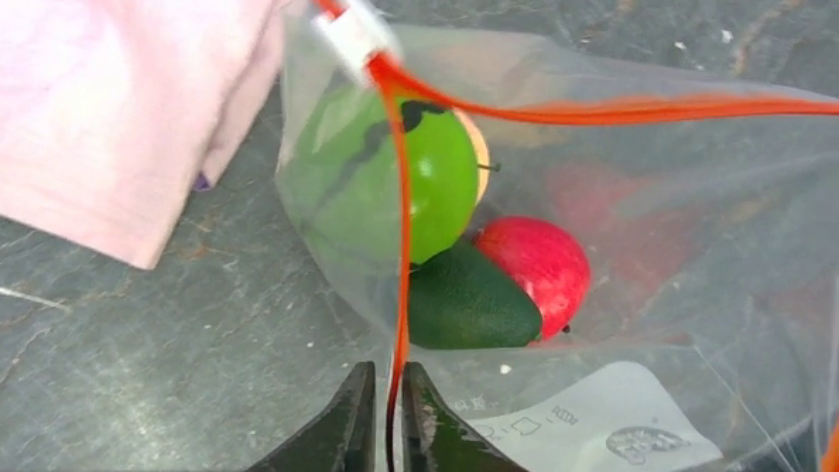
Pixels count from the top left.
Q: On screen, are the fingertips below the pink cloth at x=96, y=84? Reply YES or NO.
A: YES.
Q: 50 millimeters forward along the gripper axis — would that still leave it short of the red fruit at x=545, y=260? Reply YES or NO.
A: YES.
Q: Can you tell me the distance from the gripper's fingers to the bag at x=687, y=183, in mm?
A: I estimate 375 millimeters.
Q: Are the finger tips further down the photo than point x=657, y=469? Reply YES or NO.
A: NO.
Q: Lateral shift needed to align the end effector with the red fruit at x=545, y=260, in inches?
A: From here, 3.4 inches to the right.
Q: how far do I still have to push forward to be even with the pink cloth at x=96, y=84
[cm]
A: About 20.6 centimeters.
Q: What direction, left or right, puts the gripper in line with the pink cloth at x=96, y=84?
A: Going by the photo, left.
